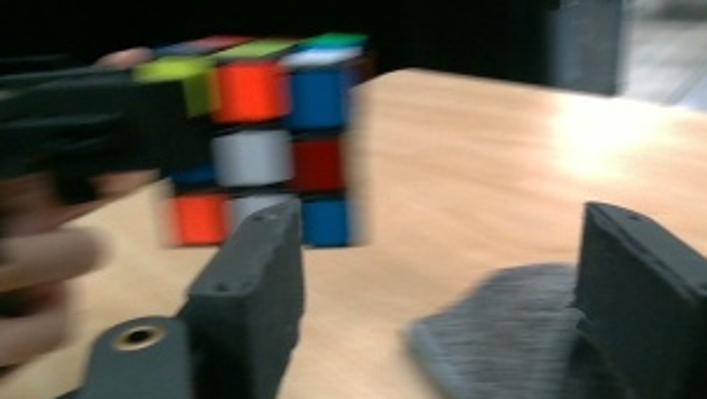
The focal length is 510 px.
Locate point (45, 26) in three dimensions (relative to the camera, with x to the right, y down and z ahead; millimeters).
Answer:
(-515, -290, 903)

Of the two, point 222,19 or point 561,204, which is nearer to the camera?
point 561,204

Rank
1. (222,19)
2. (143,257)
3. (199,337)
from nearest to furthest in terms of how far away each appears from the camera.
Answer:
(199,337), (143,257), (222,19)

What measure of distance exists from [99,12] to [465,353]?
38.36 inches

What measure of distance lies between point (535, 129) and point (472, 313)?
0.257 metres

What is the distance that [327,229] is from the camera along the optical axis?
154mm

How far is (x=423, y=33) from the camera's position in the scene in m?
1.458

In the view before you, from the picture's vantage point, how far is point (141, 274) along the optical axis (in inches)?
14.96

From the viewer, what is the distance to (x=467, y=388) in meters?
0.221

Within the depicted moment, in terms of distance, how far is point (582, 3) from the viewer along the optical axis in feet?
5.333

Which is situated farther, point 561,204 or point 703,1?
point 703,1

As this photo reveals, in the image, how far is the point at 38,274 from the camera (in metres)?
0.191

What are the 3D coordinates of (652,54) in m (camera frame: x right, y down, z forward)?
(1.400, -0.680, 2.261)

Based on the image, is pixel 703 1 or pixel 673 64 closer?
pixel 673 64

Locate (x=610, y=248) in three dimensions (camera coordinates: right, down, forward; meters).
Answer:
(0.048, 0.009, 0.090)

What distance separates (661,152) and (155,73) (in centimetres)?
38.7

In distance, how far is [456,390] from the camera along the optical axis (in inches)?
8.80

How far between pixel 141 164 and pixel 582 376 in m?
0.189

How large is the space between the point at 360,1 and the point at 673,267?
146.3cm

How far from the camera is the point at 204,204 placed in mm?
149

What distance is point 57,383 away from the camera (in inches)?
11.79

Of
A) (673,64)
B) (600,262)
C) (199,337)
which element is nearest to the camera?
(199,337)

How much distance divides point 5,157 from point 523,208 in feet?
1.004
